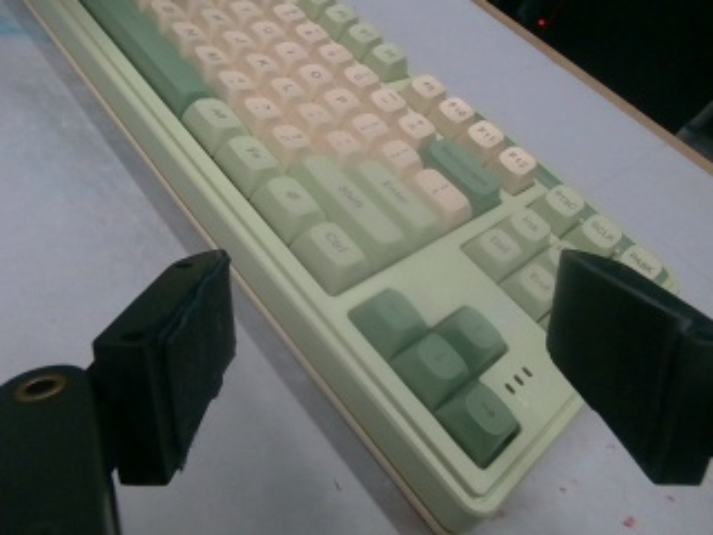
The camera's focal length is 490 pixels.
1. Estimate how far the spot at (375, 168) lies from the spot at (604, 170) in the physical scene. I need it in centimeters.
Roughly 21.5 cm
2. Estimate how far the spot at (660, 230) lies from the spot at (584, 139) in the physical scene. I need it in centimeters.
Roughly 8.9 cm
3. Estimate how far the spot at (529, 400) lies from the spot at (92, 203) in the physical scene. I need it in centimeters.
Roughly 16.0 cm
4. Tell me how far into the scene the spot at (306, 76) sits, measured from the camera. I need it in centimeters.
Roughly 21.3 cm
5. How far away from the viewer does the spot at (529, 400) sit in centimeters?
Roughly 14.7 cm
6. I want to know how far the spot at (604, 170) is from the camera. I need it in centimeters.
Roughly 32.7 cm
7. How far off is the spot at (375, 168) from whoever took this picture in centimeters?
Roughly 18.5 cm
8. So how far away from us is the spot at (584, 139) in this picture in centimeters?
Roughly 34.7 cm
